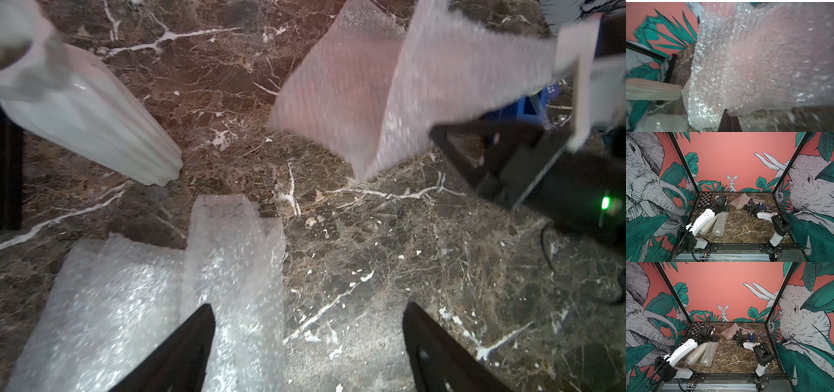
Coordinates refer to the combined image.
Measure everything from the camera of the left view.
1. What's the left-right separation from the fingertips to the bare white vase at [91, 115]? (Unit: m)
0.140 m to the left.
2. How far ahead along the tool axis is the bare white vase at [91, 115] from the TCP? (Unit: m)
Around 0.085 m.
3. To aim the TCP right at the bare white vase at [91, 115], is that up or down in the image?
Up.
